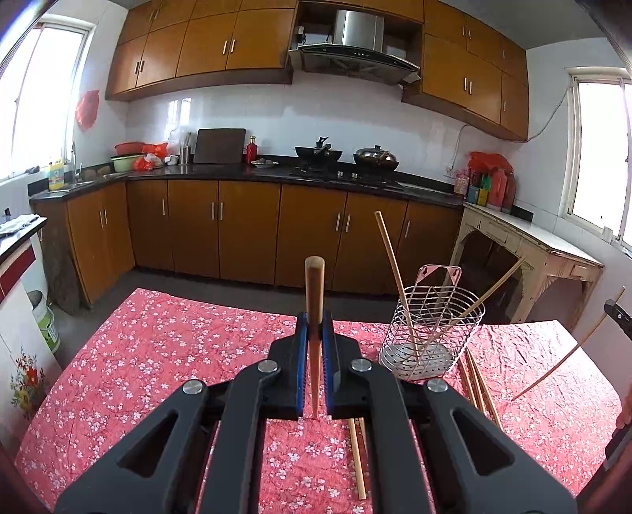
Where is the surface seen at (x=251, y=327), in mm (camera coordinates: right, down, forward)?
(-112, 124, 409)

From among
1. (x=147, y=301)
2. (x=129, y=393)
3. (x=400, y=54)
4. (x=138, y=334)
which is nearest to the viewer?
(x=129, y=393)

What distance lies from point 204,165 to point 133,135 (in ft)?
3.312

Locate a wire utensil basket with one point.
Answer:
(431,336)

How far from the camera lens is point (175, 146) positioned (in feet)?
5.381

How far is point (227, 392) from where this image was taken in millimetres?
68

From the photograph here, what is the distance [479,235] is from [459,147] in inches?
35.15

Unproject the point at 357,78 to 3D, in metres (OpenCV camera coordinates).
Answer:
(0.335, -1.411, 1.539)

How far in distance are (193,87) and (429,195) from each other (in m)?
2.067

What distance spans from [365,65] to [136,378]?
184.8 cm

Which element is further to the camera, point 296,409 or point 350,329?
point 350,329

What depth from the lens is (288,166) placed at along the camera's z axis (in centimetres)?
171.5

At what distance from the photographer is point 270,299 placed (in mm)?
1548

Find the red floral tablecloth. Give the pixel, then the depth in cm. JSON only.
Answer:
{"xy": [158, 356], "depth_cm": 30.1}

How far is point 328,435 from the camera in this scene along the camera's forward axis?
0.791ft

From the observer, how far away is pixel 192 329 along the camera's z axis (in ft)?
1.224

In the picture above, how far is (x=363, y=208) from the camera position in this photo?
4.577 feet

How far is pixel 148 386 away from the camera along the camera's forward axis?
246 mm

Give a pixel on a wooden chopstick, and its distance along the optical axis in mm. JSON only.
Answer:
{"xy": [314, 301], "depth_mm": 105}

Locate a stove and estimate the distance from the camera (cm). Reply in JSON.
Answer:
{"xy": [344, 174], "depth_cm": 152.7}

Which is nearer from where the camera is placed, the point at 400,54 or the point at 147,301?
the point at 147,301
